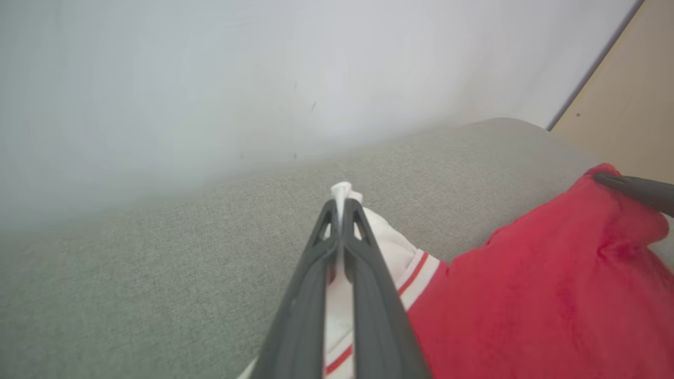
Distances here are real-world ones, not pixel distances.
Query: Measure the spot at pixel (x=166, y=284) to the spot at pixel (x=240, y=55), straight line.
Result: approximately 0.279 metres
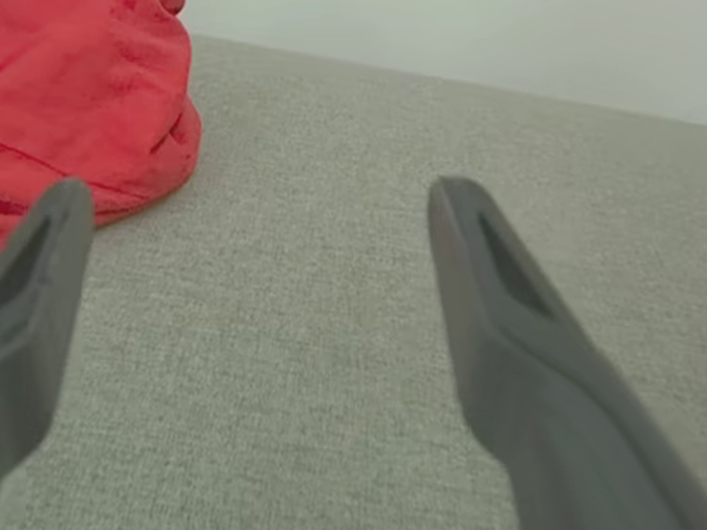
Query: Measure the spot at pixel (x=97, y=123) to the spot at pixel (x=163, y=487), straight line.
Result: approximately 0.134 metres
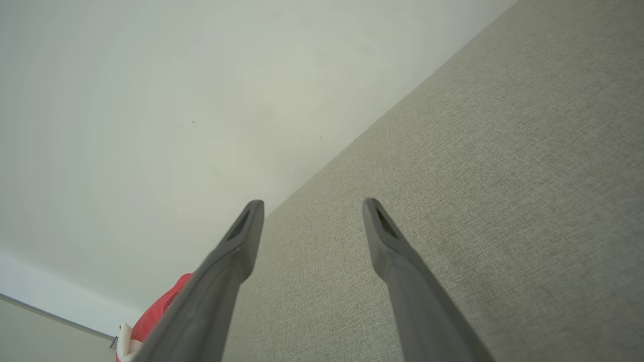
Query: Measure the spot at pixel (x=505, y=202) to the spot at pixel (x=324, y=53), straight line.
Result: approximately 0.473 metres
